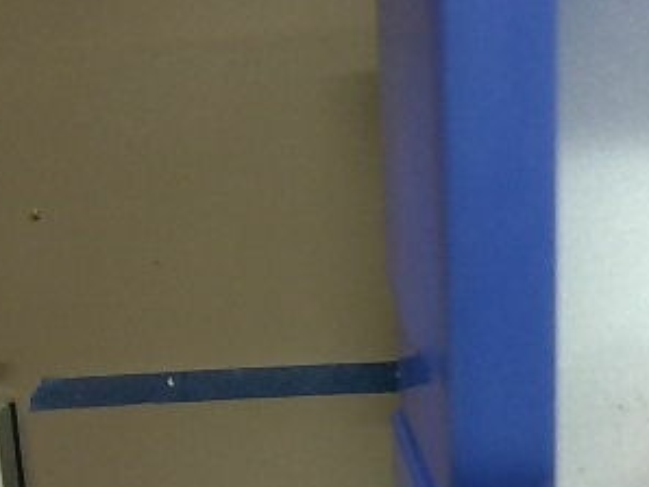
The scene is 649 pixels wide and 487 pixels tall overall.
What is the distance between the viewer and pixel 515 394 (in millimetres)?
105

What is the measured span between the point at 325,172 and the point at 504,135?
0.678ft

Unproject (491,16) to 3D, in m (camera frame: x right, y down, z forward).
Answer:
(0.016, -0.022, 0.094)

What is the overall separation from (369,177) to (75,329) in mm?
100

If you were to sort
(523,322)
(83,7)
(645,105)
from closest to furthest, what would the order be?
(523,322)
(645,105)
(83,7)

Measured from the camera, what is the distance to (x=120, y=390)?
1.045 feet

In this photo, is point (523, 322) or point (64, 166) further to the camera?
point (64, 166)

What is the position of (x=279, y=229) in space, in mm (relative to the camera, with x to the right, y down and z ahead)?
(-13, -4, 307)

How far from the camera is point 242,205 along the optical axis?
306 mm

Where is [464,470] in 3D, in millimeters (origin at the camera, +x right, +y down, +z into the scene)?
(15, 24, 108)

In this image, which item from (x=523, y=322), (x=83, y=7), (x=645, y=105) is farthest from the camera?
(x=83, y=7)

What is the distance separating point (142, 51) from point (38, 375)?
10.4 cm

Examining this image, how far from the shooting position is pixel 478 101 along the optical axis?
3.78 inches

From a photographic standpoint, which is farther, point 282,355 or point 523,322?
point 282,355

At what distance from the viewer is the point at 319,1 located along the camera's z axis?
293 mm

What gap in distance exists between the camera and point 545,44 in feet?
0.311

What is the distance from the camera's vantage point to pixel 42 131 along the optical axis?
0.305 metres

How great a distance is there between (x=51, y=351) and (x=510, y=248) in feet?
0.790

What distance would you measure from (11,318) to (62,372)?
2.2 cm

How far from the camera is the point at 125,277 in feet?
1.023

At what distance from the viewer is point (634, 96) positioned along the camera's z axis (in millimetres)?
254

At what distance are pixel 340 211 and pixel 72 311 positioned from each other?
0.086 metres

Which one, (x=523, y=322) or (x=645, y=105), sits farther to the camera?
(x=645, y=105)
